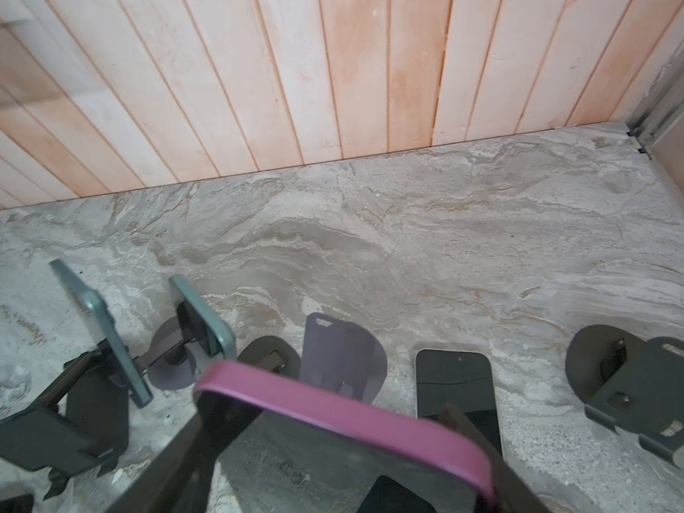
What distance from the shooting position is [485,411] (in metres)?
0.281

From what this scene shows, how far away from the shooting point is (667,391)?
0.762 feet

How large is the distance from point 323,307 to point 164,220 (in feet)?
0.944

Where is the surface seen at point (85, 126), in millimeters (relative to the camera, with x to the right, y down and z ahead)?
(-374, -178, 415)

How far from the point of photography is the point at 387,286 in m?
0.356

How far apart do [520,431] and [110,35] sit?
1.889 ft

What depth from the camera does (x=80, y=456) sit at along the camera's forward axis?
0.922 ft

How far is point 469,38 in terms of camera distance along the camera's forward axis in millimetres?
351

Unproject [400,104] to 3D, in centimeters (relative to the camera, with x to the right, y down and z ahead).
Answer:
(7.9, -19.5, 41.2)

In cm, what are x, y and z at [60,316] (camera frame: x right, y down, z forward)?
(-38.7, 7.8, 39.4)

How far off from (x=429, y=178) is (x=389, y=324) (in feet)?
0.661

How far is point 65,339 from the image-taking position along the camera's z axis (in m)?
0.377

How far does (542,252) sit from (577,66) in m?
0.226

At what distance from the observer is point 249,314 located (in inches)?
14.21

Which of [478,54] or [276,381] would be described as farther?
[478,54]

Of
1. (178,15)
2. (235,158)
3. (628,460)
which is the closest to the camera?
(628,460)

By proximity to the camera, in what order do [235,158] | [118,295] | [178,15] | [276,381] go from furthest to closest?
[235,158] > [118,295] > [178,15] > [276,381]

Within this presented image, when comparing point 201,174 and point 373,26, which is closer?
point 373,26

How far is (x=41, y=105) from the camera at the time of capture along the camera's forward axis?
38.7 cm

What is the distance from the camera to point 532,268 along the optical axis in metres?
0.344

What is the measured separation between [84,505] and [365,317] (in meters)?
0.335

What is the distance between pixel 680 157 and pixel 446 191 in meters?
0.301
